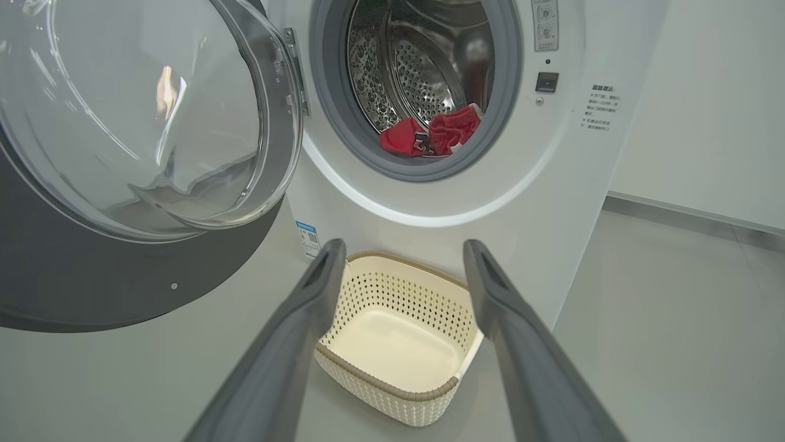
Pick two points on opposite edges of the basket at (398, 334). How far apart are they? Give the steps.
Physical span ≈ 22.4 cm
Endpoints: (367, 403), (429, 268)
Apparent span = sqrt((429 - 367)^2 + (403 - 268)^2) = 149 px
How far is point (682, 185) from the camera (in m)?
0.753
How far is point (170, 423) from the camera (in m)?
0.442
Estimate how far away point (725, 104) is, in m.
0.627
